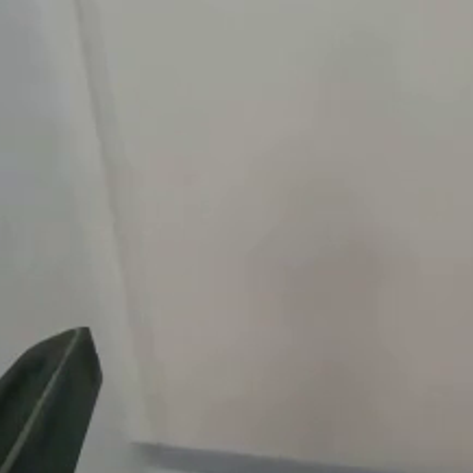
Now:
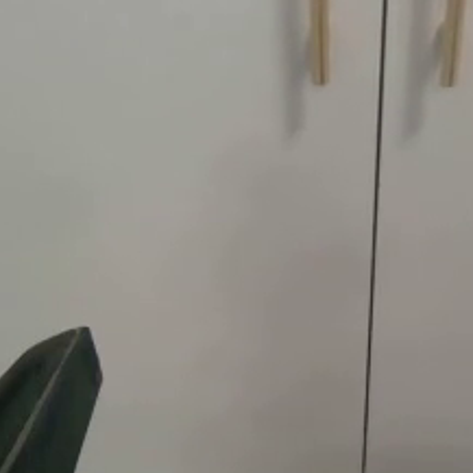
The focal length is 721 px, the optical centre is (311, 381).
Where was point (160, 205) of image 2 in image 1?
[389, 194]
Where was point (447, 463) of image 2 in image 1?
out of view
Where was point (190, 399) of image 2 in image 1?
[363, 382]
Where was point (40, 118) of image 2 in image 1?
[300, 103]
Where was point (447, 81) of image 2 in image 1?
out of view
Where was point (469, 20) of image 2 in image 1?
out of view
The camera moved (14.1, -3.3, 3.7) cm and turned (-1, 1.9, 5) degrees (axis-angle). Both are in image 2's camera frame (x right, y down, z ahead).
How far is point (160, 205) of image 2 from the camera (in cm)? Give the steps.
In image 1: (389, 194)
Lens distortion: small
Without the rotation = (389, 194) rotated by (1, -1.9, -5) degrees = (348, 176)
Disparity in x = 348 - 160 = 188 px
Pixels from centre = 348 - 311 = 37 px
Depth = (focal length * move right - pixels from centre * move ahead) / disparity = (721 * 14.1 - 37 * 3.7) / 188 = (10166.1 - 136.9) / 188 = 10029.2 / 188 = 53.3 cm
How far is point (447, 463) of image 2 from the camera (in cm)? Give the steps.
In image 1: out of view, so can't triangulate
Depth ≈ 73.3 cm
